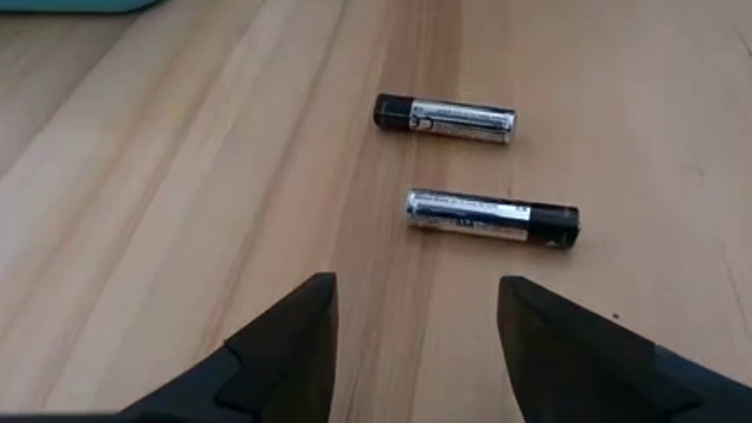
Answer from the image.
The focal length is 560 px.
<question>Vector, fingertips to the battery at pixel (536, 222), camera axes x right, y down, z forward, millimeters.</question>
<answer>(32, -14, 28)</answer>
